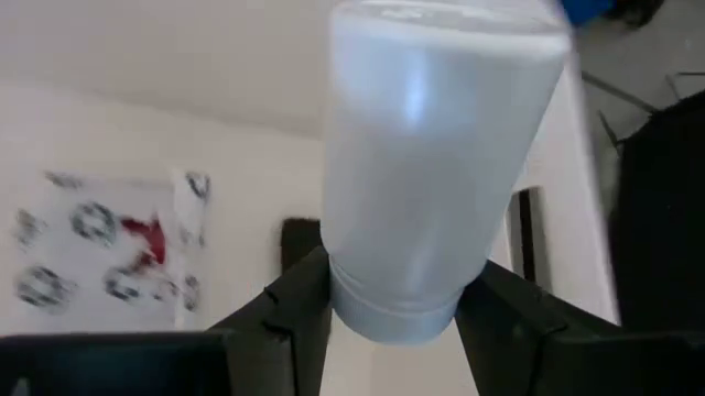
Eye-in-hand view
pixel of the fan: No fan in this image
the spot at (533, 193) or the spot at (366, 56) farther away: spot at (533, 193)
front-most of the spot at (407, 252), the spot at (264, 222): spot at (407, 252)
